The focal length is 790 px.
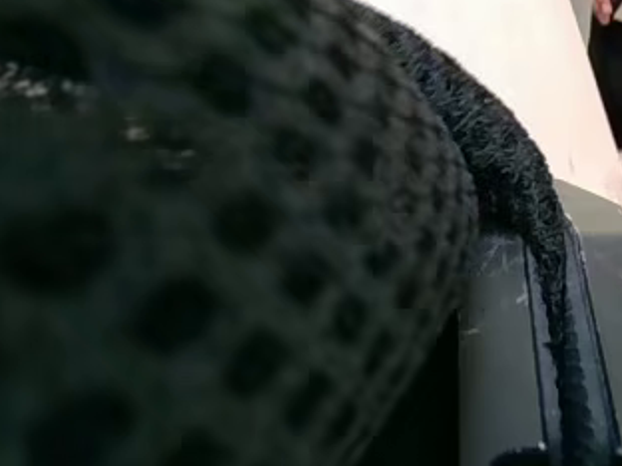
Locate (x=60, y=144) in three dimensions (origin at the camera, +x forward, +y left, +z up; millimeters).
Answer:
(57, 17, 6)

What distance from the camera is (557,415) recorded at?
0.060 meters

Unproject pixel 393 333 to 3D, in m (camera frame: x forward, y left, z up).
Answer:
(0.063, -0.007, -0.008)

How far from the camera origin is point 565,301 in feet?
0.220

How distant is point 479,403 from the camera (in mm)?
61

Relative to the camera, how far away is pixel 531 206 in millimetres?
74

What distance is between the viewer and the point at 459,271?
69 mm

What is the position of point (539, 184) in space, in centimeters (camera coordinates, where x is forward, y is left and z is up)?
(7.6, -2.3, 0.5)

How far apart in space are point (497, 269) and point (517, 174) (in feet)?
0.040

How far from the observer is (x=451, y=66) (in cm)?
8.9

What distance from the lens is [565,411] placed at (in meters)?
0.061

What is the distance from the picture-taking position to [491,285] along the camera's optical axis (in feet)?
0.224

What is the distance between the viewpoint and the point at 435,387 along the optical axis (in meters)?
0.064
